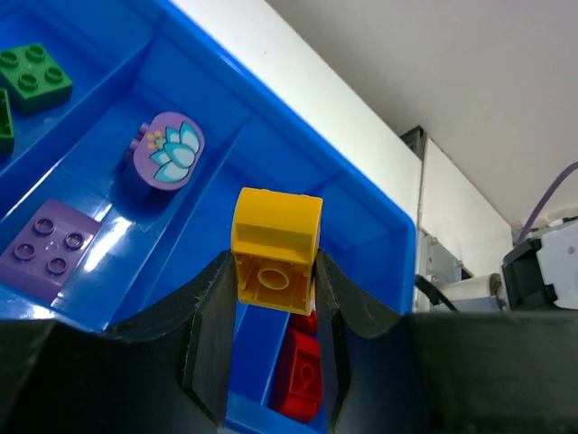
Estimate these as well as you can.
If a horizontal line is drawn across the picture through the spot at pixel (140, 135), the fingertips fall below it.
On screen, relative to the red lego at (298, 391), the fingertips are higher.
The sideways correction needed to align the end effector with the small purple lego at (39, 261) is 12.3 cm to the left.
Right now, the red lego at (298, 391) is 14.7 cm from the gripper tips.
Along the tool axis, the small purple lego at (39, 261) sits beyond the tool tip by 1.8 cm.
